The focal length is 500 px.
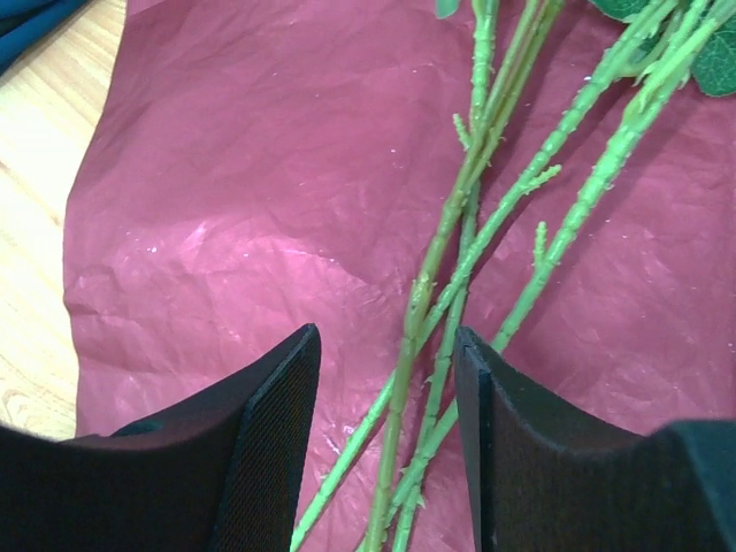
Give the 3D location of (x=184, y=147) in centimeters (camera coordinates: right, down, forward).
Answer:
(-8.1, -5.7, 22.6)

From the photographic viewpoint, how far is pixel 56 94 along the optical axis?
0.874 ft

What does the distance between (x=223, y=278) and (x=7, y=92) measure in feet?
0.583

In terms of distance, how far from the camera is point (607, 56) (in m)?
0.162

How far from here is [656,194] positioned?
168mm

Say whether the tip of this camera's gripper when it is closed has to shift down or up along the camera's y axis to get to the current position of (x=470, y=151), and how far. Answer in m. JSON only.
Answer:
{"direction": "up", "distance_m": 0.063}

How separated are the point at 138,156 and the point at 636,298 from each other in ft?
0.707

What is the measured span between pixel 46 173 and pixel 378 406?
21.1 centimetres

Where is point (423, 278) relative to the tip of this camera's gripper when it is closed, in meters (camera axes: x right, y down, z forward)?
(0.014, -0.018, 0.025)

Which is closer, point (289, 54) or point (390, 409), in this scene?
point (390, 409)

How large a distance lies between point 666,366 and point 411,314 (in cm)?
9.0

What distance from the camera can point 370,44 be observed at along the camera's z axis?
0.210 meters

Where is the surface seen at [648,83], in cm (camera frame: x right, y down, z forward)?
(8.5, -5.8, 14.2)

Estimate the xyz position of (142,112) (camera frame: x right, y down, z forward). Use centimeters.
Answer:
(-10.4, -7.6, 23.6)

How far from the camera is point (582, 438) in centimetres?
6.5

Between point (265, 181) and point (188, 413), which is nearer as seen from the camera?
point (188, 413)

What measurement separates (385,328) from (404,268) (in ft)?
0.080

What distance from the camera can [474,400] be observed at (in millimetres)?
103

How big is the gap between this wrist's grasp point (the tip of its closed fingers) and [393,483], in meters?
0.067

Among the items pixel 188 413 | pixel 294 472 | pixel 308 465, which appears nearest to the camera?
pixel 188 413

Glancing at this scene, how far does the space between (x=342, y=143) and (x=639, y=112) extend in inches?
4.44

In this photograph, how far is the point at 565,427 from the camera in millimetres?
72

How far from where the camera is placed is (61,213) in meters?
0.257

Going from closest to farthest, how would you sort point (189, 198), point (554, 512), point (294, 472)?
point (554, 512)
point (294, 472)
point (189, 198)

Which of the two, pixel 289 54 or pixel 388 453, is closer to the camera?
pixel 388 453

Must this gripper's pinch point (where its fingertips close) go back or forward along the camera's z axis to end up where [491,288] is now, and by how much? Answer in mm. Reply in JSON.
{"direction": "forward", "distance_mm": 33}

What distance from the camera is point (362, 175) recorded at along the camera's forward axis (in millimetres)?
202
